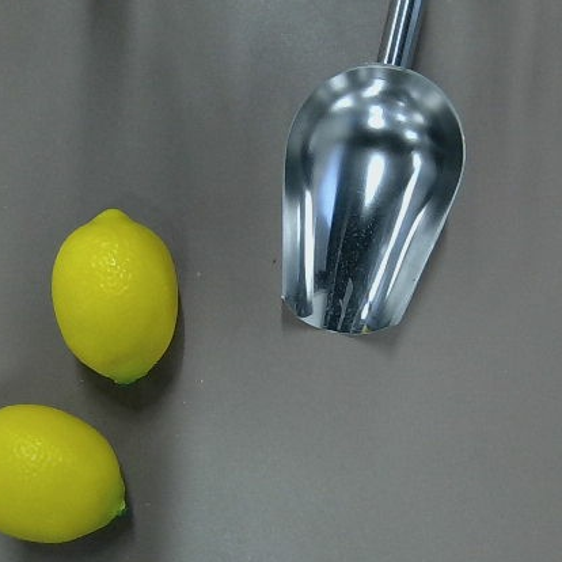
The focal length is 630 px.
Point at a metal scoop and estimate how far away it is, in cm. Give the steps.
Pixel: (375, 152)
Endpoints: (364, 331), (381, 41)
Apparent size = √((381 − 364)² + (331 − 41)²) = 290 px
Actual size ≈ 16.0 cm
Distance from the camera = focal length × actual size / apparent size = 630 × 16.0 / 290 = 34.8 cm
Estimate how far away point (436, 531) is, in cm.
37.7
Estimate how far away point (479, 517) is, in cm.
37.8
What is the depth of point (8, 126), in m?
0.376
